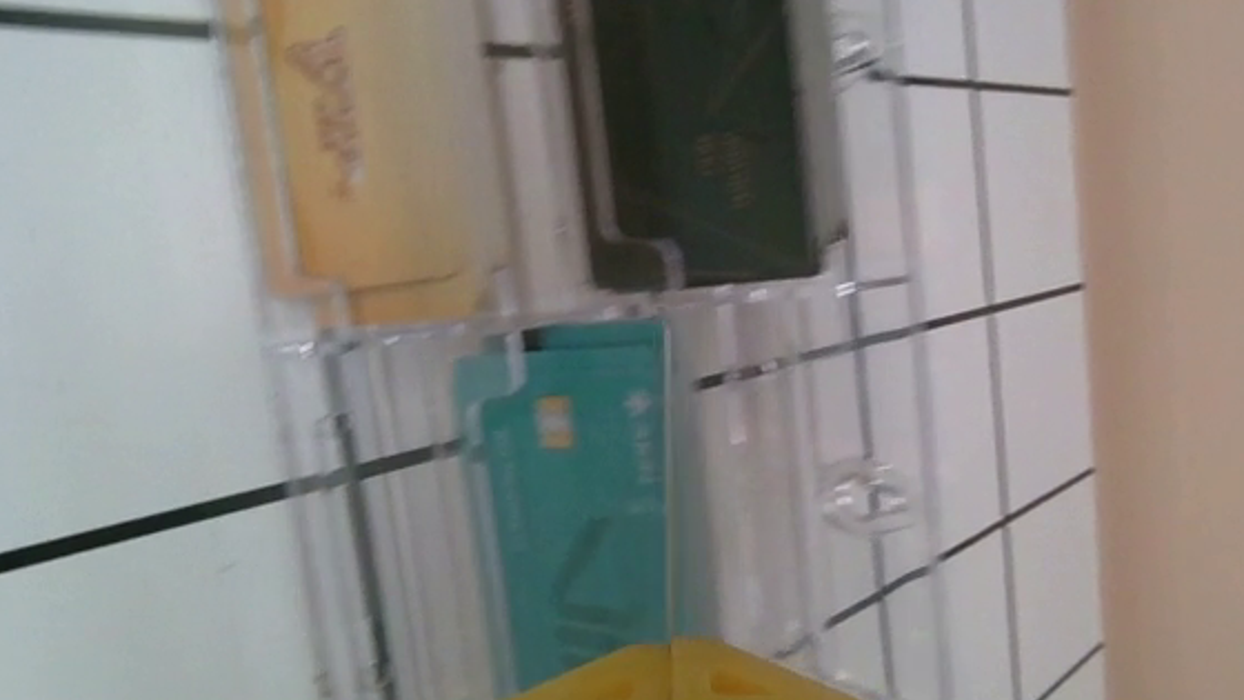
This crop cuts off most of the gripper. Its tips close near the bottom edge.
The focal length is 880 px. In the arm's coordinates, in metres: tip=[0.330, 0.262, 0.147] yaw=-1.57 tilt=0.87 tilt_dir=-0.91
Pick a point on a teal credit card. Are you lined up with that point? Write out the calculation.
Teal credit card: pixel (572, 447)
Spot straight below the gripper: (253, 547)
Error right in the picture ~ 0.042 m
Error up in the picture ~ 0.022 m
Picture right, in the arm's axes = (cos(yaw), sin(yaw)) = (cos(-1.57), sin(-1.57)) = (0.001, -1.000)
Picture up, in the arm's axes = (-sin(yaw), cos(yaw)) = (1.000, 0.001)
Move = error right * picture right + error up * picture up = 0.042 * (0.001, -1.000) + 0.022 * (1.000, 0.001) = (0.022, -0.042) m
New position = tip + move = (0.330, 0.262) + (0.022, -0.042) = (0.352, 0.220) m
Length of the move = sqrt(0.022**2 + (-0.042)**2) = 0.047 m
Lined up (within 0.02 m)? 0.047 >= 0.02, so no
